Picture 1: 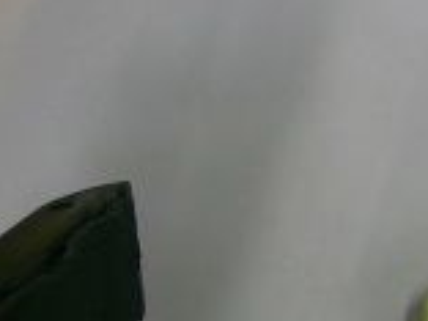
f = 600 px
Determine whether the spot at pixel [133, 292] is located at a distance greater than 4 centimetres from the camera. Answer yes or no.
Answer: Yes
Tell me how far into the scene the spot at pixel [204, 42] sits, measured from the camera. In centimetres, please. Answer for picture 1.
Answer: ~19.8 centimetres
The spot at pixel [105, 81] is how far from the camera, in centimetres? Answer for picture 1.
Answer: ~20.1 centimetres
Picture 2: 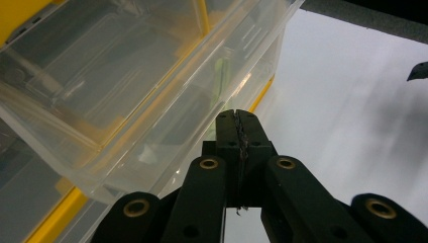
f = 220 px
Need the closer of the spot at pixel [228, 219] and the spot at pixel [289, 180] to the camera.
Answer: The spot at pixel [289, 180]
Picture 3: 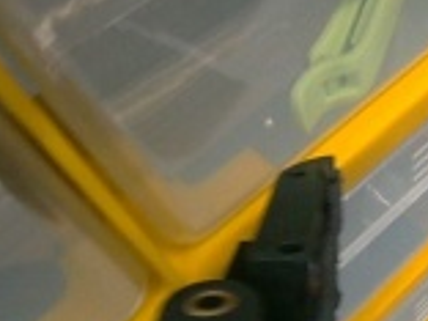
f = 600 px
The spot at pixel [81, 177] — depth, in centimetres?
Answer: ~10.0 centimetres
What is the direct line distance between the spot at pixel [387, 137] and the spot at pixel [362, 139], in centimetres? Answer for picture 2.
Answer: ~3.8 centimetres
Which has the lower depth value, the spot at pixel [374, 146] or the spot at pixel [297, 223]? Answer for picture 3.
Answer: The spot at pixel [297, 223]
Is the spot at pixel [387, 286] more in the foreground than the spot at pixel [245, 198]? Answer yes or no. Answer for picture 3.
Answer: No
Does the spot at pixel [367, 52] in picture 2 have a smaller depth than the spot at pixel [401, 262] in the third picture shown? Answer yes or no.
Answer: No
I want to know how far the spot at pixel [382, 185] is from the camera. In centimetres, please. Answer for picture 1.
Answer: ~16.8 centimetres
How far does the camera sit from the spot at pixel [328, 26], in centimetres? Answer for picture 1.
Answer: ~19.0 centimetres
